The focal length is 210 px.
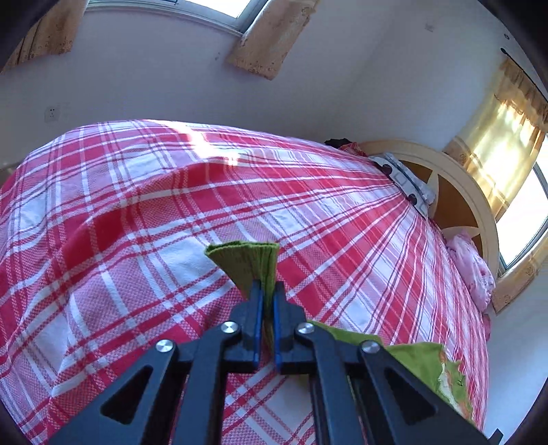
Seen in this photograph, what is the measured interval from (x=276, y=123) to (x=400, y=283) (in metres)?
1.460

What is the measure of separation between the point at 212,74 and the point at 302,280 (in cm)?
121.1

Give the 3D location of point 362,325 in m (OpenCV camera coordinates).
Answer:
(0.116, 0.113, 0.223)

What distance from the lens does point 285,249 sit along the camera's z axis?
242 millimetres

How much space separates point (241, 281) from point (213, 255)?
26 millimetres

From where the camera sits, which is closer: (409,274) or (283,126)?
(409,274)

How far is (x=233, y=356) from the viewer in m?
0.065

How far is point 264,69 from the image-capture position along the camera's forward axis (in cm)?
93.4

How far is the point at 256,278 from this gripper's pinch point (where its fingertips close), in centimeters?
1.6

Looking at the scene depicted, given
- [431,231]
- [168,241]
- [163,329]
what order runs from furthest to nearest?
[431,231]
[168,241]
[163,329]

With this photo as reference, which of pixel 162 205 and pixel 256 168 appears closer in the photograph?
pixel 162 205

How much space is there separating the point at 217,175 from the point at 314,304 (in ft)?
0.645

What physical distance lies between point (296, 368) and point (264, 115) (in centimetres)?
153.8

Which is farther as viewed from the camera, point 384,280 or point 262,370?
point 384,280

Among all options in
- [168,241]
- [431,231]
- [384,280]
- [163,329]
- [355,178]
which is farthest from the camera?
[431,231]

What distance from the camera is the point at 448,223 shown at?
1128 millimetres

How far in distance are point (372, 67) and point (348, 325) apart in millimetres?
2176

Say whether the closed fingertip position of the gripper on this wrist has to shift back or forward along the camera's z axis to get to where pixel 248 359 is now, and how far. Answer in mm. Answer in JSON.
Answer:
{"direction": "back", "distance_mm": 67}

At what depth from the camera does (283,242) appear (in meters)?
0.247

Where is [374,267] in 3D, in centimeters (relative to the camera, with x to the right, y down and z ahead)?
(17.8, 5.7, 31.9)

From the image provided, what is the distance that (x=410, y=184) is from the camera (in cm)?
108.6

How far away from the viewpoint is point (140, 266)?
146 mm

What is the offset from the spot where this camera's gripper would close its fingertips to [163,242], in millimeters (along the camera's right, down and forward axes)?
(-93, -26, 42)

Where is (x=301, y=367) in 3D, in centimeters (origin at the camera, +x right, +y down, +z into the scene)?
(1.2, 4.7, 6.3)

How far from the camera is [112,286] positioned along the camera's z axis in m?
0.122

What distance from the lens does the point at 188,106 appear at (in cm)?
98.5

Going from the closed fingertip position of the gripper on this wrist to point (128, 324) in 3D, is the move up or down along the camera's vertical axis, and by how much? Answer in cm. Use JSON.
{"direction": "down", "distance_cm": 2.9}
